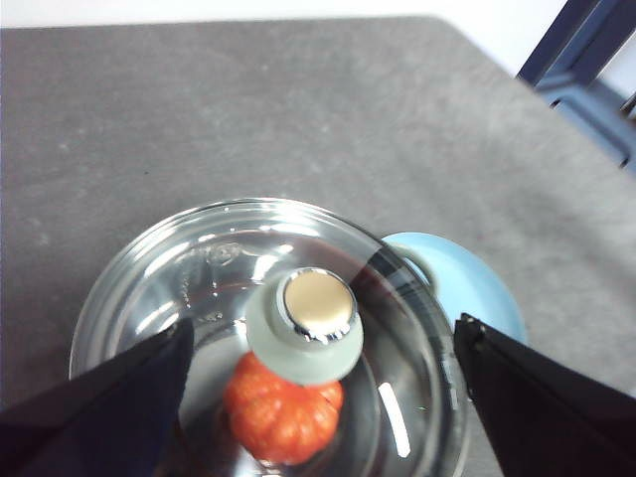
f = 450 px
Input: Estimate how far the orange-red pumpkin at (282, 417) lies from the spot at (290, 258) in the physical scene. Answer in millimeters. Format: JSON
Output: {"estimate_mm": 125}
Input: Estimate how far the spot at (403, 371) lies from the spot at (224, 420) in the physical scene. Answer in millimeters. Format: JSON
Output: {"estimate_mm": 140}
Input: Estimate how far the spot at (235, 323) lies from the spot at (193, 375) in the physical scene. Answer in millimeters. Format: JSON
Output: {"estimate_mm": 50}
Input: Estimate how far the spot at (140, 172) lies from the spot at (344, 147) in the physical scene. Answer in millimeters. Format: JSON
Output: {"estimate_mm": 278}
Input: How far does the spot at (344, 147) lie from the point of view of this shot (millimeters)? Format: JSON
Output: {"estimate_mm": 646}
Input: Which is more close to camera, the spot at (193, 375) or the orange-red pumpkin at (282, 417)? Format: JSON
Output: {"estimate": "orange-red pumpkin at (282, 417)"}
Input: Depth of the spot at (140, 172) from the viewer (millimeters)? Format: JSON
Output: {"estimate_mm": 506}
